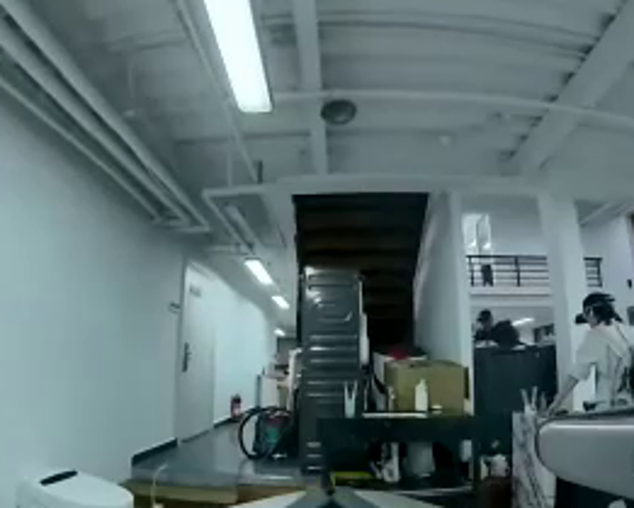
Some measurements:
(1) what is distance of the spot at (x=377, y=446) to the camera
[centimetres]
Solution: 252 cm.
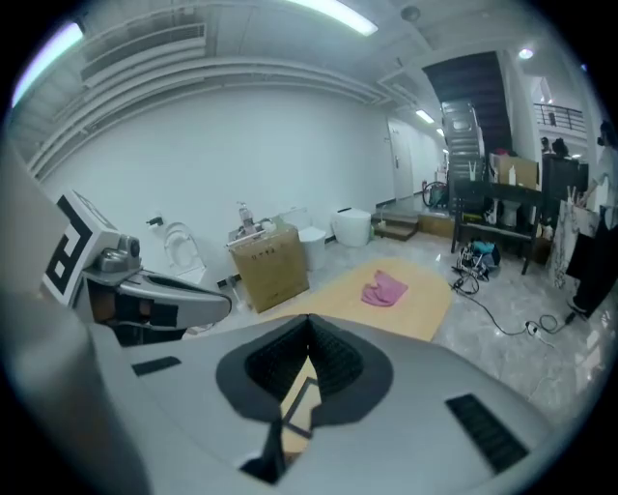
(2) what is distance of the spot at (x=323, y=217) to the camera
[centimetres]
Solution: 221 cm.
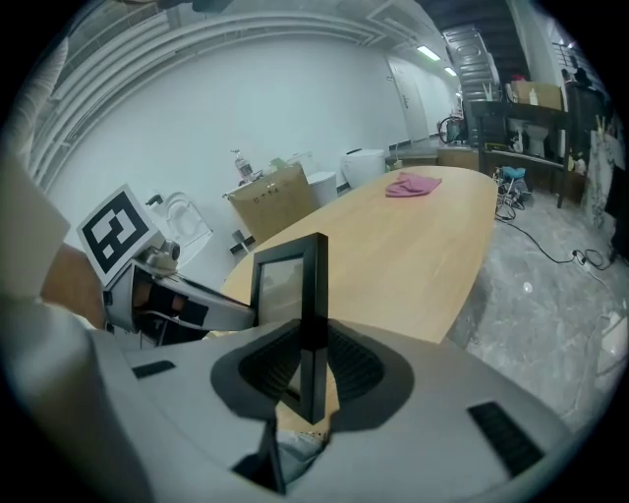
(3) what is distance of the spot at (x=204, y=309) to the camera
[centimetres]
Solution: 11 cm.
